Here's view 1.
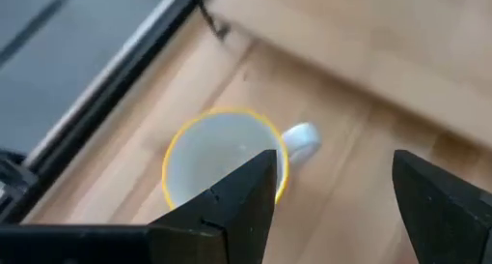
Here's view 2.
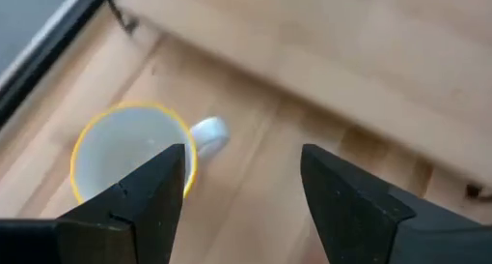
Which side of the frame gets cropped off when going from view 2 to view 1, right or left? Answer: right
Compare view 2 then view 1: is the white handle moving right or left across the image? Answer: right
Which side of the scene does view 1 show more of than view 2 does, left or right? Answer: left
